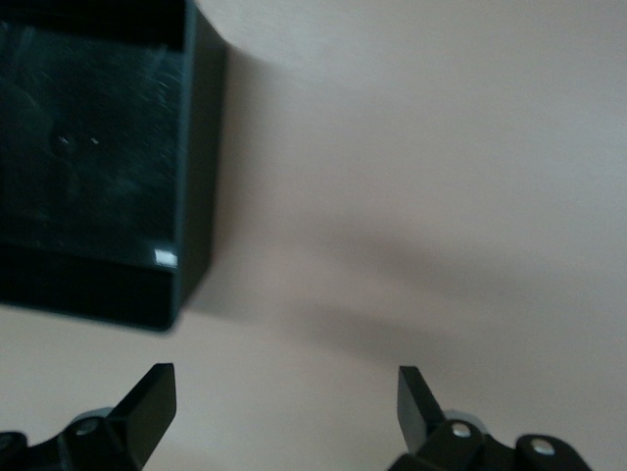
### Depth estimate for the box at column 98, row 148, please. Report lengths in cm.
Estimated at 35.2 centimetres.

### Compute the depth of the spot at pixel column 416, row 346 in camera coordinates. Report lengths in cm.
38.2 centimetres from the camera.

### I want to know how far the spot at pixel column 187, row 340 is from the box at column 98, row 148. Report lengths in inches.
Approximately 8.2 inches.

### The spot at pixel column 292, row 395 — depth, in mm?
About 408 millimetres from the camera.

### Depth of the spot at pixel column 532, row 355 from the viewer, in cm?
I'd estimate 37.5 centimetres.

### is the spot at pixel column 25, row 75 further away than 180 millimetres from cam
yep

